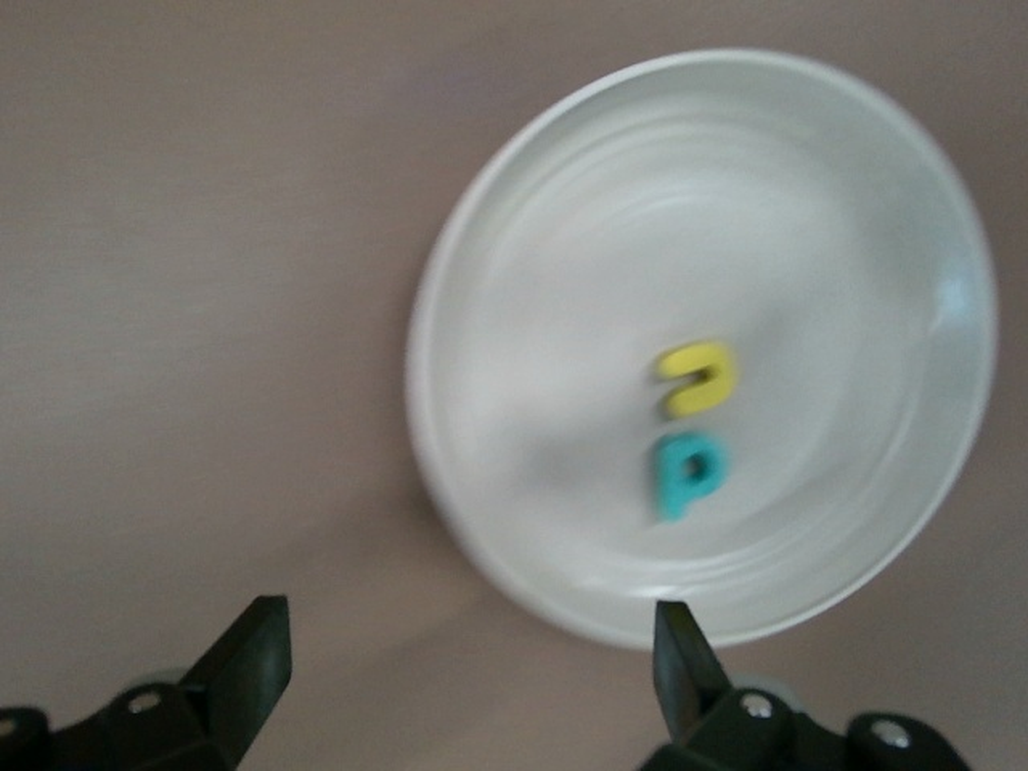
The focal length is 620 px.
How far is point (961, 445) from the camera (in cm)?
21.9
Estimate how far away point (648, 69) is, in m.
0.185
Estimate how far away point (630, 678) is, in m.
0.251
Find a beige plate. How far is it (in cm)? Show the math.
Location: (530, 243)
Opposite edges: (407, 355), (995, 343)
Span in the image = sqrt((995 - 407)^2 + (355 - 343)^2) = 588 px
Real span ≈ 20.0 cm
Depth = focal length * real span / span in the image = 620 * 20.0 / 588 = 21.1 cm
